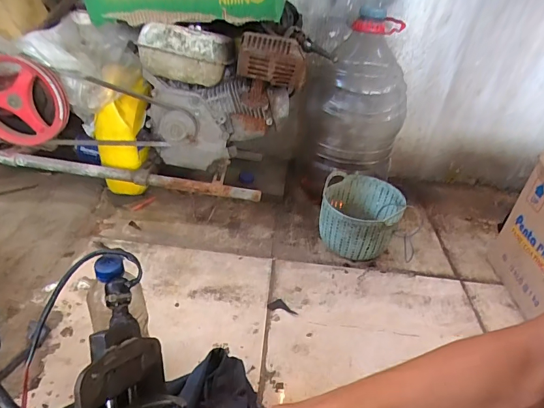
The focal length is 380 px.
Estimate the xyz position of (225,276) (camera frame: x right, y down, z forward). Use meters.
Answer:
(-0.093, 0.146, 0.765)

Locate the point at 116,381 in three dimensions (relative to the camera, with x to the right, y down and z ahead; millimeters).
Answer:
(-160, 183, 393)

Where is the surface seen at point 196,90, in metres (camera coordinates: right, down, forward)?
(-0.168, -0.251, 0.845)

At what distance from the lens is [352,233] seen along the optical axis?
77.5cm

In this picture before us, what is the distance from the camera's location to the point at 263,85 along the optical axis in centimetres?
78.2

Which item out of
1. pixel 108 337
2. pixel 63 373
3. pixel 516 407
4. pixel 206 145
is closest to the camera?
pixel 516 407

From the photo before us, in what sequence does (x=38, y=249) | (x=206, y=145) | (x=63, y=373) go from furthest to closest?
(x=206, y=145) > (x=38, y=249) > (x=63, y=373)

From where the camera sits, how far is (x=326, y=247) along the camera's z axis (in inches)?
33.58

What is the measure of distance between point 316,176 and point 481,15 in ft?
1.822

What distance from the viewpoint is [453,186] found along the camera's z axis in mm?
1155

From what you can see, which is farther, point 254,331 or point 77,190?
point 77,190

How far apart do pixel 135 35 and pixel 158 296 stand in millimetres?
570

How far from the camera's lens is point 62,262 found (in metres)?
0.746

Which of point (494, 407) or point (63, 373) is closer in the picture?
point (494, 407)

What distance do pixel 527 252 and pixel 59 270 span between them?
0.901 m

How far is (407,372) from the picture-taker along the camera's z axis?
1.112ft

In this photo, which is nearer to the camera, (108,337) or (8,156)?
(108,337)

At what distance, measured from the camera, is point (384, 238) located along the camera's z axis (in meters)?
0.801

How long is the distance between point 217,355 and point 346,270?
14.59 inches

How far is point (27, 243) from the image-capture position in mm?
747

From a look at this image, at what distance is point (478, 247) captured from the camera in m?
0.914

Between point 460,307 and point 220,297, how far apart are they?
473 mm

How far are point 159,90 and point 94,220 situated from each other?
1.074 feet
